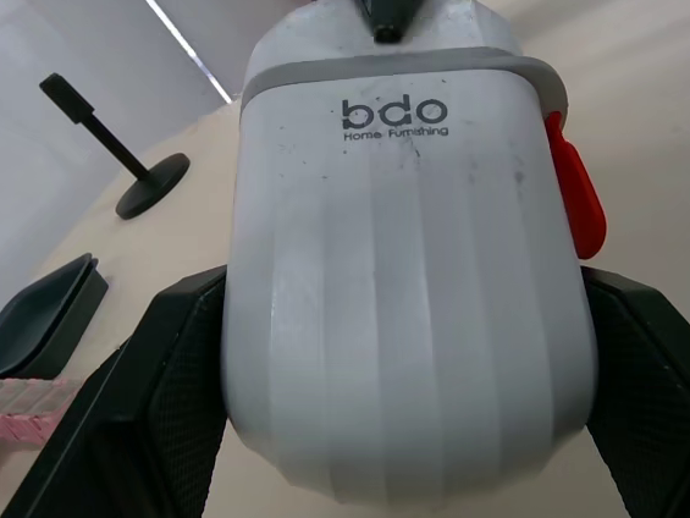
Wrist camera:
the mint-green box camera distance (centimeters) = Not in the image.
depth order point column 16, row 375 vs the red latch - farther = point column 16, row 375
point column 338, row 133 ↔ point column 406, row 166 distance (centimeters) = 1.4
